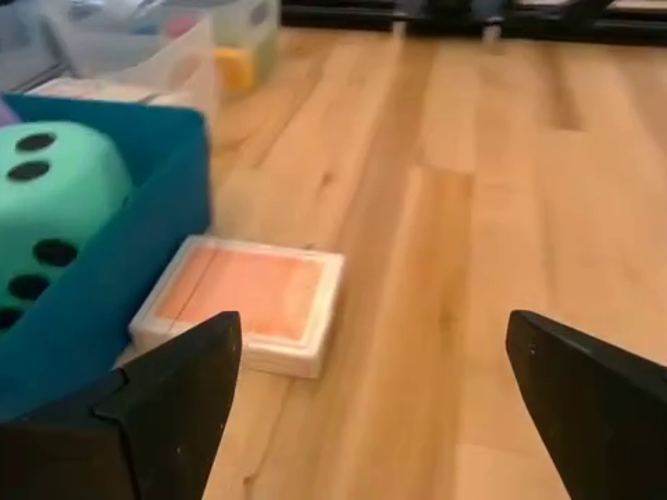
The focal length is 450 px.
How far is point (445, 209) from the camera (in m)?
0.298
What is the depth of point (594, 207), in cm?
29.5
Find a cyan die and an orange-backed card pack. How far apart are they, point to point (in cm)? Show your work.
Cyan die: pixel (9, 199), depth ≈ 17.6 cm
Orange-backed card pack: pixel (268, 282), depth ≈ 22.8 cm
Gap across the image ≈ 10.1 cm
Depth gap = 22.8 - 17.6 = 5.2 cm
Total distance = √(gap across the image² + depth gap²) = √(10.1² + 5.2²) = 11.4 cm
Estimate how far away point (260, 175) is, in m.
0.332
